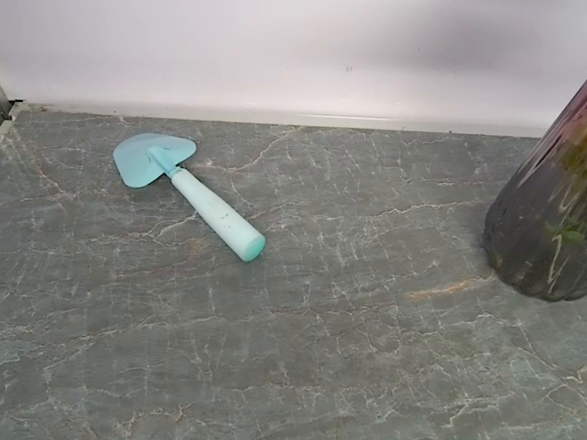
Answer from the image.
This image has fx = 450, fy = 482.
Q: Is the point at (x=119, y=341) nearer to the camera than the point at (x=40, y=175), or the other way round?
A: The point at (x=119, y=341).
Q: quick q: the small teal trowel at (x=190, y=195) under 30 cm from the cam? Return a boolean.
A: False
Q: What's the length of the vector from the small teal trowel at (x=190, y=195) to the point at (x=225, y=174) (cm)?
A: 5.9 cm.
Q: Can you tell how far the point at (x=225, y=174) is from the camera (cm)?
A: 45.2 cm.
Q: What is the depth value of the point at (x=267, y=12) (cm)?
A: 45.3 cm.
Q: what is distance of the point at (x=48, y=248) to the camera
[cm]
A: 39.9 cm.
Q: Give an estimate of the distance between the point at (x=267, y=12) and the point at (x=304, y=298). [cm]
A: 26.5 cm.
